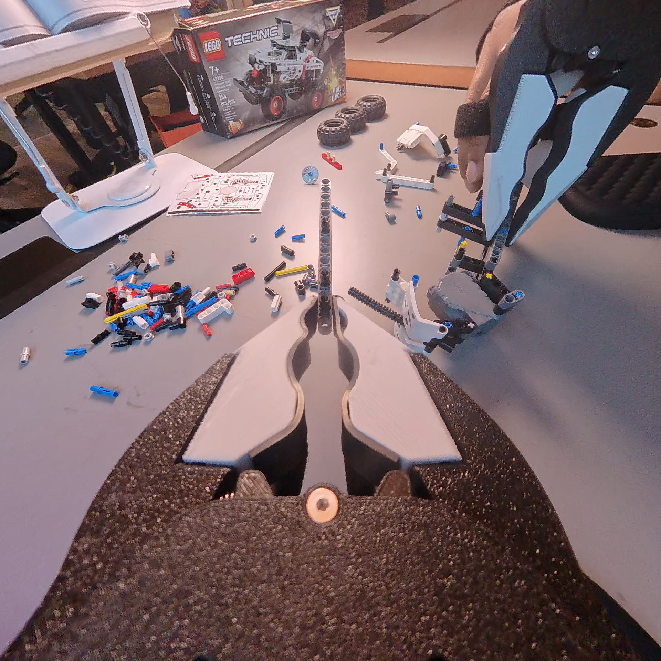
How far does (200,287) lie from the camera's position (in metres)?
0.29

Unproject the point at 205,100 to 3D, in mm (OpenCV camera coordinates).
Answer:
(-219, -403, 485)

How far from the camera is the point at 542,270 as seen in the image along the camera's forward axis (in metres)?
0.27

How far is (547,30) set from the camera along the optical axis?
0.16 metres

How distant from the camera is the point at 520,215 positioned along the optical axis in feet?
0.70

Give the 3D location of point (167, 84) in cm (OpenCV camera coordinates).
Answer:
(-104.1, -157.5, 177.5)

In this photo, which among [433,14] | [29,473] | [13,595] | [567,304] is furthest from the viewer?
[433,14]

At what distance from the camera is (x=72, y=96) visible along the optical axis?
1282 millimetres

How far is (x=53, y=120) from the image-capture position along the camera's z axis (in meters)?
1.37

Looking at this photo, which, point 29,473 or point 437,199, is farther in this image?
point 437,199

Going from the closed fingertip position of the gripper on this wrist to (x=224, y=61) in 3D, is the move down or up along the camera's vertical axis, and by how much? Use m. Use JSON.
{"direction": "up", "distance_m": 0.414}

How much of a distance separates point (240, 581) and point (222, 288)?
0.905ft

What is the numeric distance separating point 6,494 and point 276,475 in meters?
0.25

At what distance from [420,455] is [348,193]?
379 mm

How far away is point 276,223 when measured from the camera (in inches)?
13.80

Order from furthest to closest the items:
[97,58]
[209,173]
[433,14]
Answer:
1. [433,14]
2. [209,173]
3. [97,58]

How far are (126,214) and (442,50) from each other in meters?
0.74

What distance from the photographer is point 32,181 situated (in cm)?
210.9

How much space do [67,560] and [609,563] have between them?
287 millimetres

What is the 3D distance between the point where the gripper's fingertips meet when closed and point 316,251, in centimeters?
17.8

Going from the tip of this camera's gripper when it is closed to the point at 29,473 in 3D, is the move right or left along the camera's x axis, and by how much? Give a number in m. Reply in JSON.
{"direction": "left", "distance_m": 0.215}

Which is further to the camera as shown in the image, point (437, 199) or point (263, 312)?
point (437, 199)

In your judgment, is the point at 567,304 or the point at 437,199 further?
the point at 437,199

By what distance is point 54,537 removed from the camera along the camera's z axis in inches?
6.85

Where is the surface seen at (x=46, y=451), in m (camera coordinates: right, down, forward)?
(-0.211, 0.090, 0.206)

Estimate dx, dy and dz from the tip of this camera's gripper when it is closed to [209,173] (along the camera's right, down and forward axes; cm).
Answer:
(-19.1, -23.3, 28.3)

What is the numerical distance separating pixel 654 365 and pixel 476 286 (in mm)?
146
